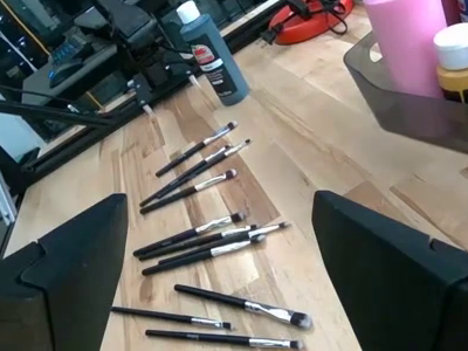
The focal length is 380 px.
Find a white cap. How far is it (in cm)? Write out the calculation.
Location: (458, 40)
Opposite edges: (456, 25), (462, 69)
Apparent size = √((462 − 456)² + (69 − 25)²) = 44 px
Real size ≈ 3.2 cm
Depth = focal length × real size / apparent size = 380 × 3.2 / 44 = 27.6 cm
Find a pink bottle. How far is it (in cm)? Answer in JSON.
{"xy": [400, 0], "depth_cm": 26.8}
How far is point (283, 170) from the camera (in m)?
0.411
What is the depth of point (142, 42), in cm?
70.5
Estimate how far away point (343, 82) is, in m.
0.480
